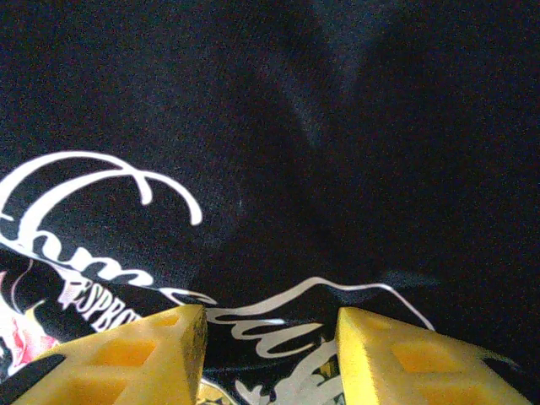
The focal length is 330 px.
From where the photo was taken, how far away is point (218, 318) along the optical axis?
90mm

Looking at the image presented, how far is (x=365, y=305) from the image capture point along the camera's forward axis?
8.0cm

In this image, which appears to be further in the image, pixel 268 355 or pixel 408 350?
pixel 268 355

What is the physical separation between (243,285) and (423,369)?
4.5cm

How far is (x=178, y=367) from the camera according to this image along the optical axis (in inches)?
2.70

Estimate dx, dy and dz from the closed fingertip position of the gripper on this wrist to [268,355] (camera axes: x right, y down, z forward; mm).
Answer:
(-1, 10, -1)

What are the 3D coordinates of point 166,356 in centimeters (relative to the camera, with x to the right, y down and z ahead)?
(-2.0, 3.0, 6.4)

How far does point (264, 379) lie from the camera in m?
0.095

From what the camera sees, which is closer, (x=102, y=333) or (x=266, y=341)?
(x=102, y=333)

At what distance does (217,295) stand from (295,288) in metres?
0.021

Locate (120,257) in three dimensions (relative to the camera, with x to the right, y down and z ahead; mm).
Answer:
(-37, 14, 83)

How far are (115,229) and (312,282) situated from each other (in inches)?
1.99

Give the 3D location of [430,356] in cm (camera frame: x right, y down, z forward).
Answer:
(3.5, 3.3, 7.0)

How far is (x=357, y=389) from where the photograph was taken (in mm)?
76

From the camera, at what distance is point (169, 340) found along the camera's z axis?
0.070 m

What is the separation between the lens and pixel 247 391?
0.314 ft

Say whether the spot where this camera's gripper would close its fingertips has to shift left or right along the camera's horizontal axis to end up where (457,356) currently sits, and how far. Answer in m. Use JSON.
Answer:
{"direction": "right", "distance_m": 0.036}

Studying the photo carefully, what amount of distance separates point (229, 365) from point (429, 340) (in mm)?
53

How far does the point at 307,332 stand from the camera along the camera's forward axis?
89 mm

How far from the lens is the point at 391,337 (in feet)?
0.237

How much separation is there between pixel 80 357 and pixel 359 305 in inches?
2.47

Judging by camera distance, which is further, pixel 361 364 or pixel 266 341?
pixel 266 341

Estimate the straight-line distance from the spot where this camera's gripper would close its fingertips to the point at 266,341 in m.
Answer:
0.006
